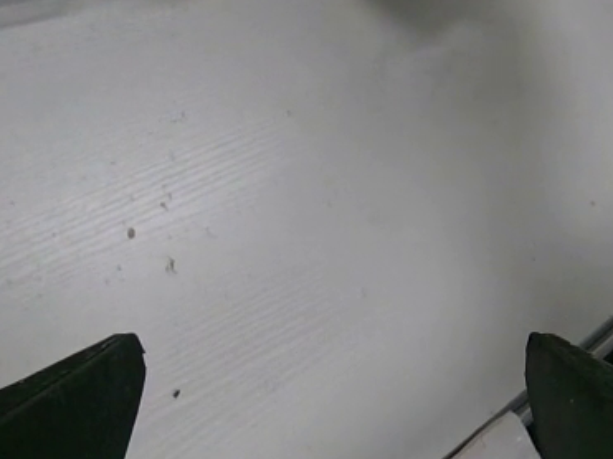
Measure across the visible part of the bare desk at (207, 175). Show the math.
True size: about 34.1 cm
Opposite edges: (71, 11), (440, 457)
Size in pixels = sqrt((440 - 71)^2 + (457 - 11)^2) = 579 px
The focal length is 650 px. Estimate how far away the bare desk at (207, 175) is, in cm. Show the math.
Depth = focal length * true size / size in pixels = 650 * 34.1 / 579 = 38.3 cm
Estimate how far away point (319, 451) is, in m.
0.370
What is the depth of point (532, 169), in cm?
50.4
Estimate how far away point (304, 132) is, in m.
0.412
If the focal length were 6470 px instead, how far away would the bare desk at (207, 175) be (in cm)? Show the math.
Depth = focal length * true size / size in pixels = 6470 * 34.1 / 579 = 381.0 cm
